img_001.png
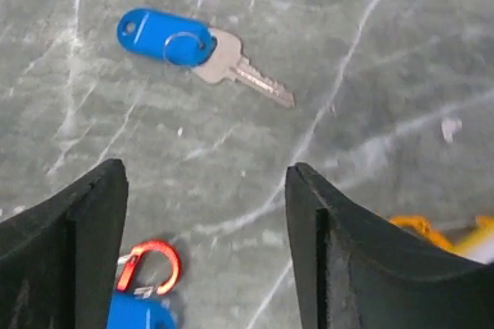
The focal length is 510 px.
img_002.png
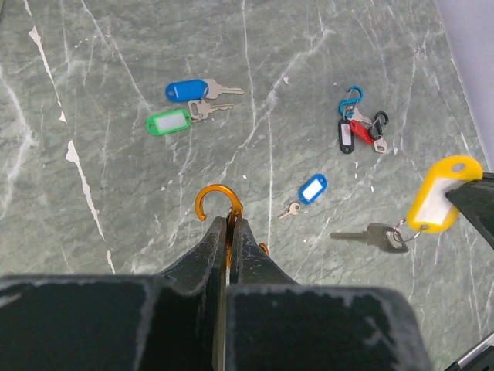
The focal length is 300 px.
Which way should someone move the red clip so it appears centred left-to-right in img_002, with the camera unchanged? left
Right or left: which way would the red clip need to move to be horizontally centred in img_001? right
